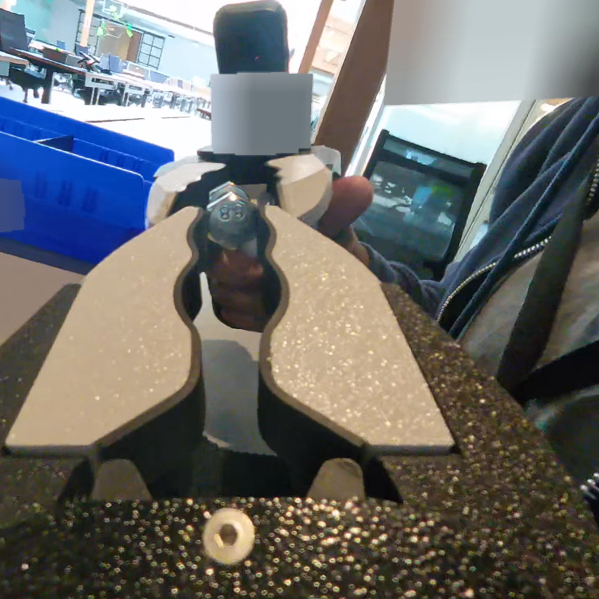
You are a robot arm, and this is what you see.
Input: How far is the spot at pixel (307, 374) from me, looking through this camera (m)? Tell me briefly.
Output: It's about 0.08 metres away.
Input: How far is the spot at pixel (545, 189) from me, looking through this camera (m)? Tell me briefly.
Output: About 0.28 metres.
Input: Of the spot at pixel (89, 380) and the spot at pixel (549, 343), which has the smaller depth? Tell me briefly.
Output: The spot at pixel (89, 380), by the look of it.
